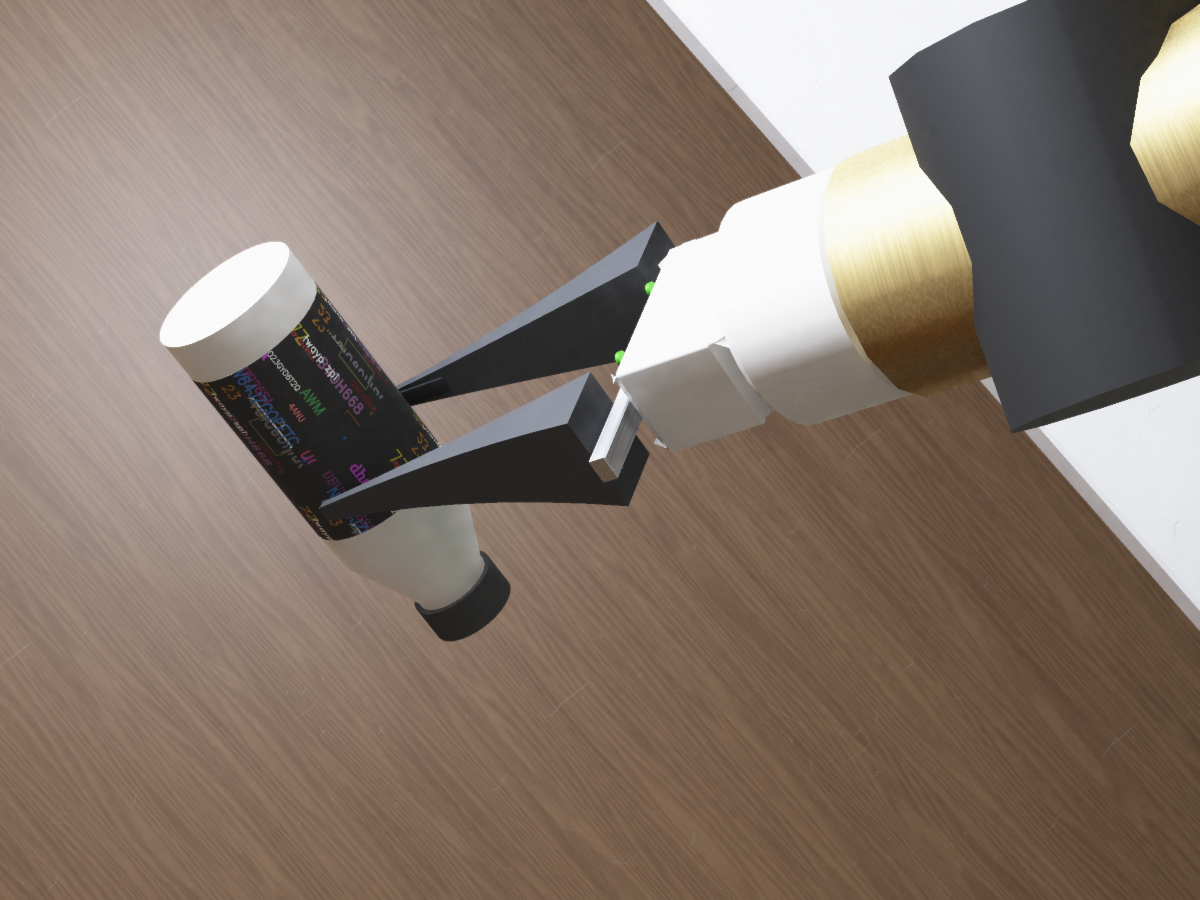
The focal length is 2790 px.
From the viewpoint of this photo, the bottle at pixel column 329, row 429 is 0.88 m away.
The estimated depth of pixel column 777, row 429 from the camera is 1.84 m.
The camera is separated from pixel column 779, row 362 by 0.79 m.
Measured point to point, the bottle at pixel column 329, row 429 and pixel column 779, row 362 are 0.16 m apart.
